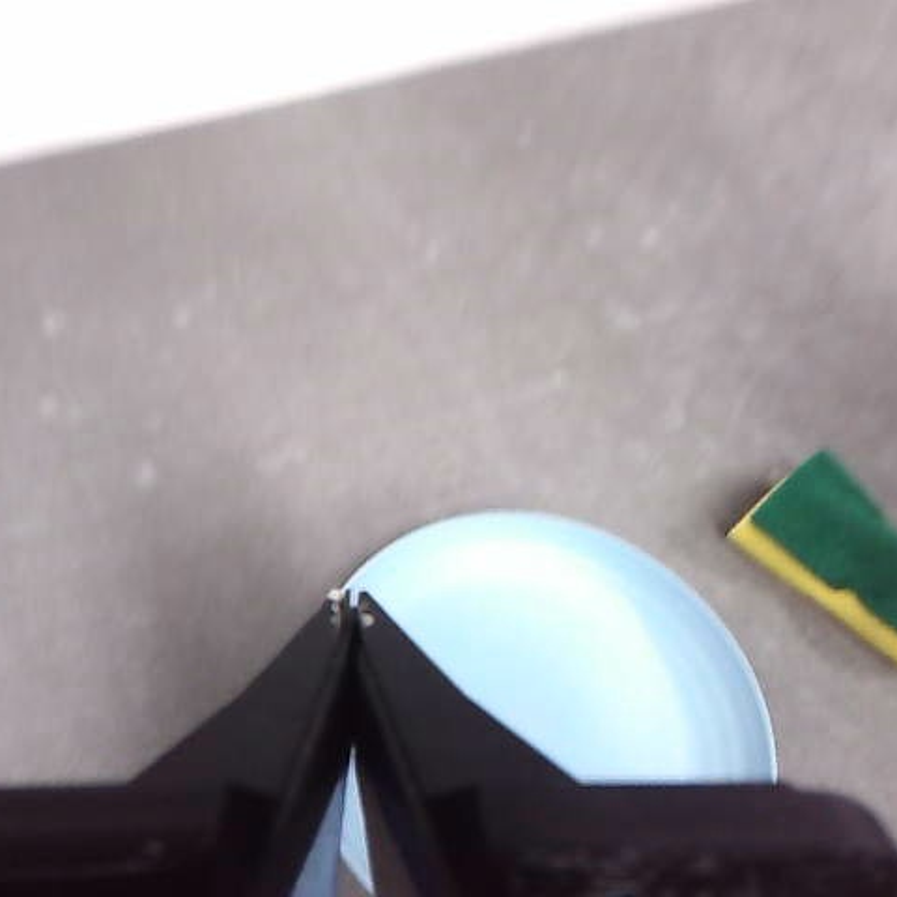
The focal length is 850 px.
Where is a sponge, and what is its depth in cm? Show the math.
Location: (841, 557)
Opposite edges: (822, 607), (891, 523)
Apparent span = √((891 − 822)² + (607 − 523)²) = 109 px
Real span ≈ 5.4 cm
Distance = focal length × real span ÷ apparent span = 850 × 5.4 ÷ 109 = 42.1 cm
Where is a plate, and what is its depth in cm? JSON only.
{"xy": [580, 654], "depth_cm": 40.6}
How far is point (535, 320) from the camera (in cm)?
56.4
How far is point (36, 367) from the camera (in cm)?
53.1
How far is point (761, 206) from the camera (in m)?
0.641
